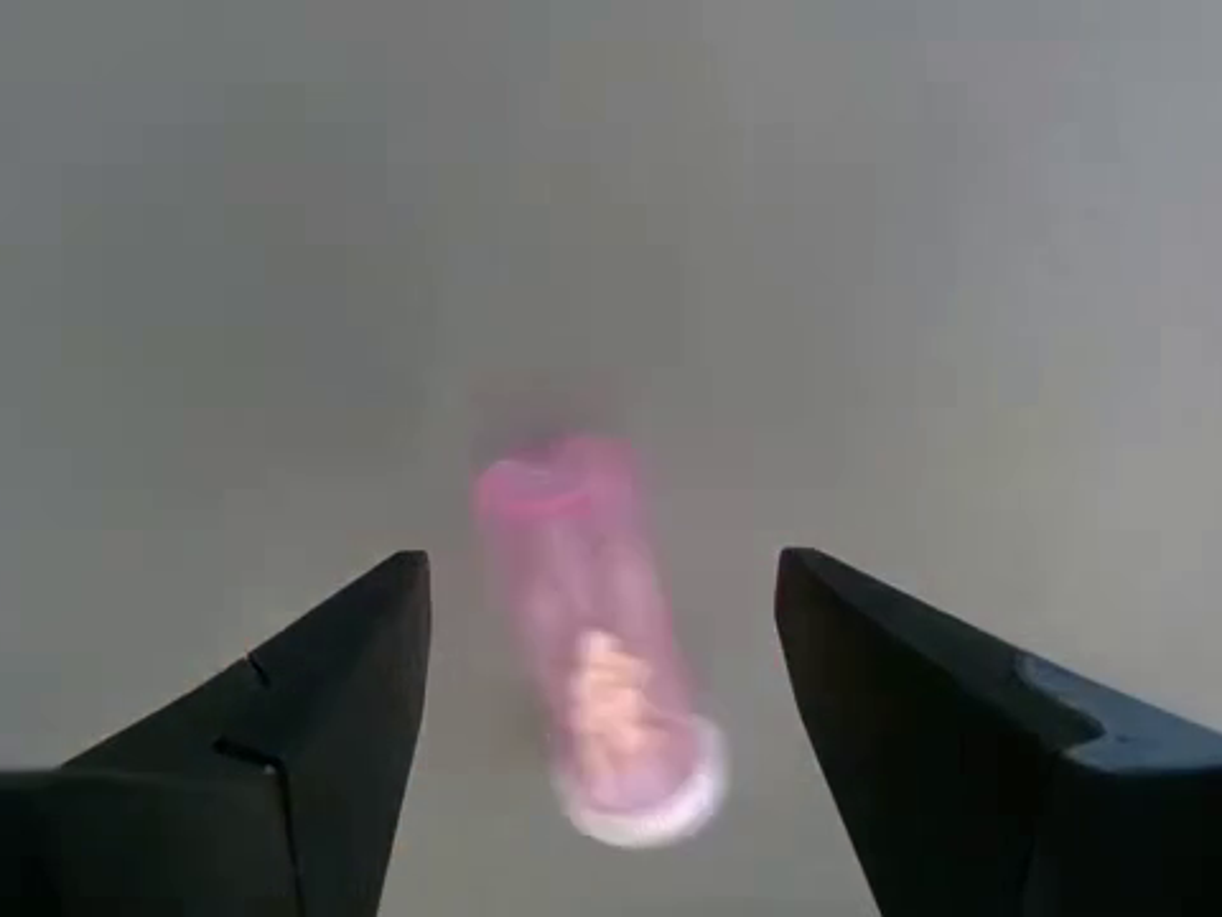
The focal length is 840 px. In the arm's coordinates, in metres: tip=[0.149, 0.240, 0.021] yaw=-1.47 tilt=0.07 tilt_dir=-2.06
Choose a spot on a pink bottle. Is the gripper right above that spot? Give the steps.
Pink bottle: pixel (596, 635)
Where the gripper would land: (605, 524)
Error right in the picture ≈ -0.001 m
Error up in the picture ≈ -0.017 m
Picture right, in the arm's axes = (cos(yaw), sin(yaw)) = (cos(-1.47), sin(-1.47)) = (0.101, -0.995)
Picture up, in the arm's axes = (-sin(yaw), cos(yaw)) = (0.995, 0.101)
Move = error right × picture right + error up × picture up = -0.001 × (0.101, -0.995) + (-0.017) × (0.995, 0.101) = (-0.017, -0.001) m
New position = tip + move = (0.149, 0.240) + (-0.017, -0.001) = (0.132, 0.239) m
Length of the move = √((-0.017)² + (-0.001)²) = 0.017 m
Lined up (within 0.02 m)? 0.017 < 0.02, so yes
